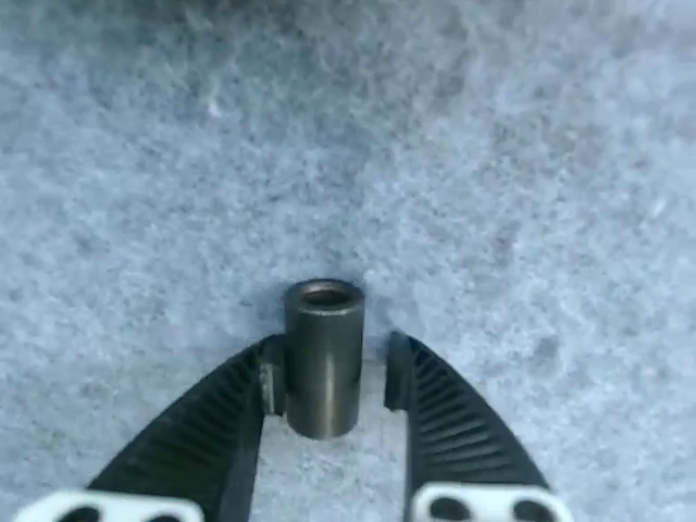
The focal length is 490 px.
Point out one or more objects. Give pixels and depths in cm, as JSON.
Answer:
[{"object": "dark metal sleeve", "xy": [323, 364], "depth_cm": 10.8}]

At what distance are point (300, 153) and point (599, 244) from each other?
0.232 ft

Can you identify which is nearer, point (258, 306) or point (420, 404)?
point (420, 404)

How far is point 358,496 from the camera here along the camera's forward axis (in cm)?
14.2

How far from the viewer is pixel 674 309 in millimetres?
118

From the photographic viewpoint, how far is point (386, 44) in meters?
0.097

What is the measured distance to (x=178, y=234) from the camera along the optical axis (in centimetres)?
11.3

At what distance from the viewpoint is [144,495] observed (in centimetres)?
7.7

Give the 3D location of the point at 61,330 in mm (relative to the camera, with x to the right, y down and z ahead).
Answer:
(-73, 17, 123)

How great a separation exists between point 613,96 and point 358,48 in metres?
0.053

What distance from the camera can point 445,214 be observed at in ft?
0.362

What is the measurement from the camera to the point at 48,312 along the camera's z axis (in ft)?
0.397

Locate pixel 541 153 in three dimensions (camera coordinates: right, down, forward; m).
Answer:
(0.040, -0.023, 0.105)

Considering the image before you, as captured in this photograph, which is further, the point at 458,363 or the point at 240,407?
the point at 458,363

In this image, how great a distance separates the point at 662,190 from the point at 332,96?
0.245 feet

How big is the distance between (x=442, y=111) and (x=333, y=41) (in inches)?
1.02

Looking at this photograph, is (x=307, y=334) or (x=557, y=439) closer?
(x=307, y=334)

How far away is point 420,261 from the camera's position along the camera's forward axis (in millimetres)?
115
